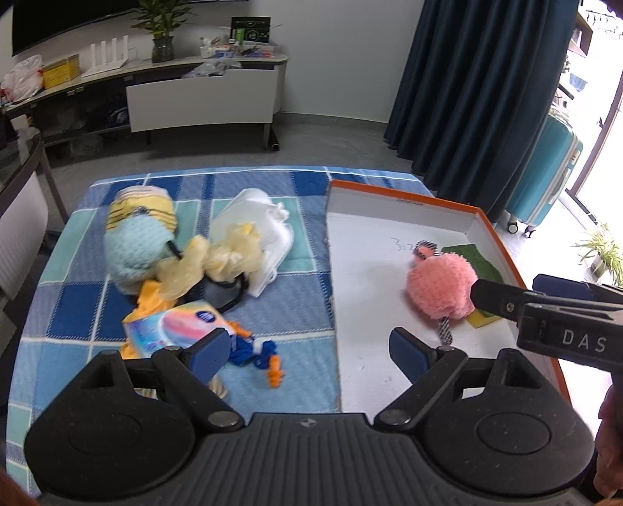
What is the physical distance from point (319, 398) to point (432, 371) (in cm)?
15.1

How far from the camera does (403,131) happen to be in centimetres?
144.9

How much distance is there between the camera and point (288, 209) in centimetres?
36.6

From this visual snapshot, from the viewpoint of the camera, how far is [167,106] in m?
0.91

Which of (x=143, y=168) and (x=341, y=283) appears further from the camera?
(x=143, y=168)

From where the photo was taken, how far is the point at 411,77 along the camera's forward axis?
4.039ft

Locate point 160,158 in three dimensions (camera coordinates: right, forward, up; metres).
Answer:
(-0.686, 1.141, 0.495)

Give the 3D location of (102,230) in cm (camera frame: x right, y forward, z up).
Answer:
(-25.9, 29.4, 4.4)

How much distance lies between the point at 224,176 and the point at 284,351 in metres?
0.29

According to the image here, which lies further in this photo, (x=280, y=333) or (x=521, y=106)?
(x=521, y=106)

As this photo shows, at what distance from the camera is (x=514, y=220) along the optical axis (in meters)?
1.17

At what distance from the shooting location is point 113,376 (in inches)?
2.73

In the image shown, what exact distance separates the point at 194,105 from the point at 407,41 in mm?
1210

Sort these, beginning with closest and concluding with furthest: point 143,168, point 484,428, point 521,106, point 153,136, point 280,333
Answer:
point 484,428 → point 280,333 → point 521,106 → point 143,168 → point 153,136

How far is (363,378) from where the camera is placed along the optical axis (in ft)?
0.74

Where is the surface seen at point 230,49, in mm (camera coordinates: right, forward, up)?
(-346, 965, 936)

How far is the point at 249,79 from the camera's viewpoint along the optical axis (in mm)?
921

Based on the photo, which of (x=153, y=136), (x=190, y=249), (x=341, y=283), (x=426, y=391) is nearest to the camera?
(x=426, y=391)

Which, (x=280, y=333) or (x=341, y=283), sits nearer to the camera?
(x=280, y=333)

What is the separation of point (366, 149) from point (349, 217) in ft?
4.23

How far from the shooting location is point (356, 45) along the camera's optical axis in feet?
4.01

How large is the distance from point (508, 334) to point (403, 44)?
165.1cm

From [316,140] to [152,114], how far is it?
0.86 m
